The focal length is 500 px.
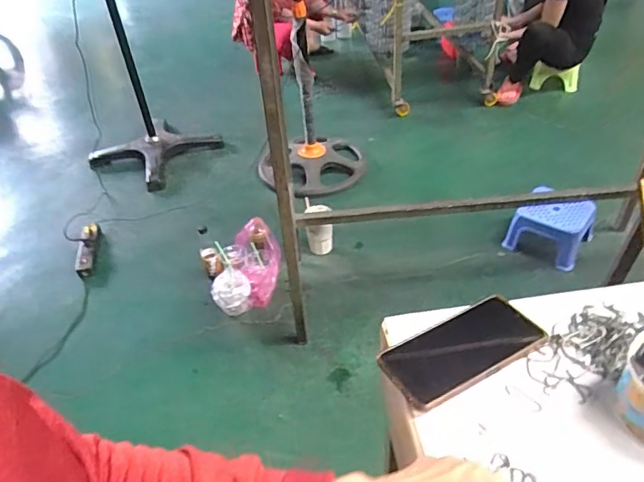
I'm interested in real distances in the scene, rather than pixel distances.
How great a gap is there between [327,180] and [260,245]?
1.981 ft

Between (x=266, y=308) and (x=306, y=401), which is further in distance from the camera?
(x=266, y=308)

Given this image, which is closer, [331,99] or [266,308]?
[266,308]

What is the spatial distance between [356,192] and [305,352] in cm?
81.5

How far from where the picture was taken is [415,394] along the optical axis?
1.555ft

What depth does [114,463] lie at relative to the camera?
1.047ft

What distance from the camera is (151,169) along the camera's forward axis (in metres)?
2.284

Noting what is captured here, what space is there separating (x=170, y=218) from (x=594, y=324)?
5.928 feet

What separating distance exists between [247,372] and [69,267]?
0.870 m

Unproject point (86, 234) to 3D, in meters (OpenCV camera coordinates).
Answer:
(-0.912, -0.026, 1.937)

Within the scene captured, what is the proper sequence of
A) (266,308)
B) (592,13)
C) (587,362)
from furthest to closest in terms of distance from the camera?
1. (592,13)
2. (266,308)
3. (587,362)

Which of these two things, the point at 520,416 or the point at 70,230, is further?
the point at 70,230

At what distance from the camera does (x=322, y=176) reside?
7.256 ft

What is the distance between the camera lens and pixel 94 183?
2.302 metres

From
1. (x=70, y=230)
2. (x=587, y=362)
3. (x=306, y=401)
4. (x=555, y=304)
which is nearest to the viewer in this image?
(x=587, y=362)

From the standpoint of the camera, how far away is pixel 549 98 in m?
2.536

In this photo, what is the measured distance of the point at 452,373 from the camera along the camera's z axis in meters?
0.494

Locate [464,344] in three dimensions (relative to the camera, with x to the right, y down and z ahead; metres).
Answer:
(0.148, 0.108, 0.519)

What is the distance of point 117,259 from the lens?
6.137ft

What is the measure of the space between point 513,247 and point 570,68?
1310 mm

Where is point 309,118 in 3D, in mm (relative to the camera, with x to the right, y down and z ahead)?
(-56, -548, 2224)

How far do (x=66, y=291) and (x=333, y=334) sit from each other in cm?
101.2

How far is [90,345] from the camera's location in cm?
165.0
